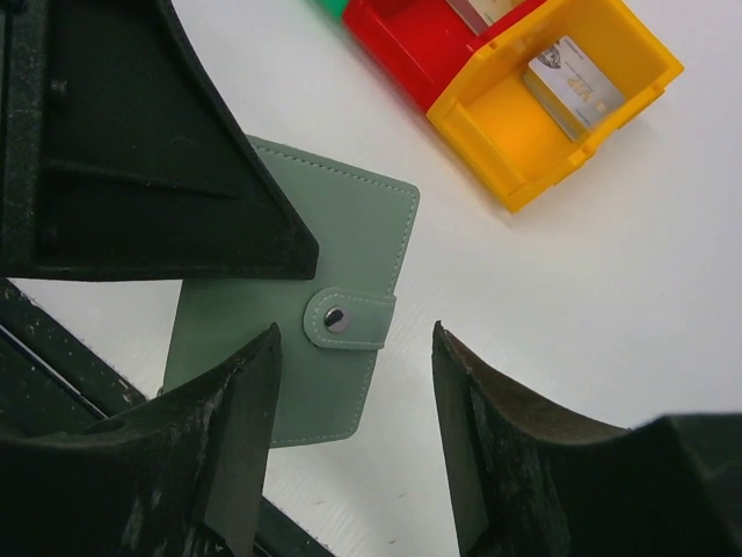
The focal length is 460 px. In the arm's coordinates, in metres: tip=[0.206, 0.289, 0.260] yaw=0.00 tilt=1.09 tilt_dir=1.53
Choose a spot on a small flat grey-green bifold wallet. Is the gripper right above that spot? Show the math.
Small flat grey-green bifold wallet: at (348, 232)
Going straight down, the gripper lands at: (353, 345)
Error right in the image ≈ -0.002 m
Error up in the image ≈ 0.039 m
Image right, in the arm's axes = (cos(yaw), sin(yaw)) = (cos(0.00), sin(0.00)) = (1.000, 0.000)
Image up, in the arm's axes = (-sin(yaw), cos(yaw)) = (0.000, 1.000)
Move = error right × image right + error up × image up = -0.002 × (1.000, 0.000) + 0.039 × (0.000, 1.000) = (-0.002, 0.039) m
Goal = tip + move = (0.206, 0.289) + (-0.002, 0.039) = (0.204, 0.328) m
Length of the move = √((-0.002)² + 0.039²) = 0.039 m
Lined up (within 0.02 m)? 0.039 ≥ 0.02, so no
